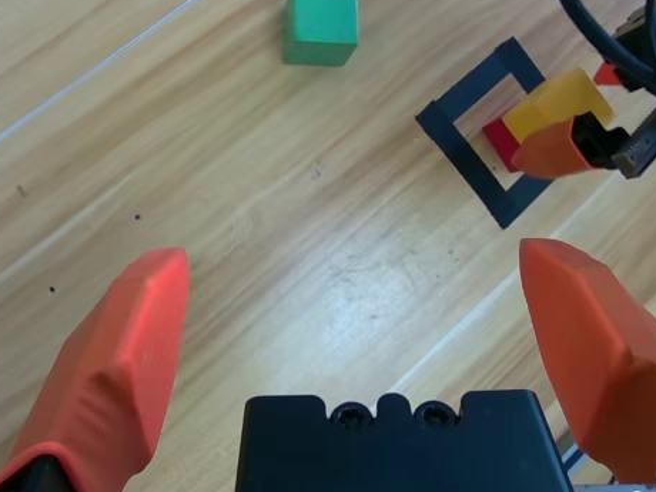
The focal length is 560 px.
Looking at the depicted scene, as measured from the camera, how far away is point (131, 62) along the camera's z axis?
35.5 cm

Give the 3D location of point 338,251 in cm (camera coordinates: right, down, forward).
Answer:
(0.7, 0.4, 37.9)

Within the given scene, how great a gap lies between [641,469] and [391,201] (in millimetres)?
304

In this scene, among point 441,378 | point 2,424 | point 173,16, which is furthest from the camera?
point 441,378

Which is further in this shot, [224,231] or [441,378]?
[441,378]

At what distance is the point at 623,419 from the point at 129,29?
14.08 inches

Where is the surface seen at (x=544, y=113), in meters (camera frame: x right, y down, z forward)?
(0.127, -0.078, 0.328)

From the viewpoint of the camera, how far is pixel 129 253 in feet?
1.15

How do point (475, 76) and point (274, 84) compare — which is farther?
point (475, 76)

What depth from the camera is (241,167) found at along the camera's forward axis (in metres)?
0.37

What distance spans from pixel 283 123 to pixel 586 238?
0.789 feet

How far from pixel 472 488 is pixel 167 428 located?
0.32 metres

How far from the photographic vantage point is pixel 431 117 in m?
0.40

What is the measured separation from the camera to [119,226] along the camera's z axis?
0.35m

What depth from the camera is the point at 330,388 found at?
37.4 centimetres

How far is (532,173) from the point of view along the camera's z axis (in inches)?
13.98

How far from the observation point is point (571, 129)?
0.30m

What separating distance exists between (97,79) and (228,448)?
0.25 metres

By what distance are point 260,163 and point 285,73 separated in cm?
6.4

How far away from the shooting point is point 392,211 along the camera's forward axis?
38.8 cm

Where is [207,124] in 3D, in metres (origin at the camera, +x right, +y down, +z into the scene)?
(-0.079, -0.079, 0.364)

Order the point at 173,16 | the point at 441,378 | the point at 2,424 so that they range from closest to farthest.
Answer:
the point at 2,424, the point at 173,16, the point at 441,378
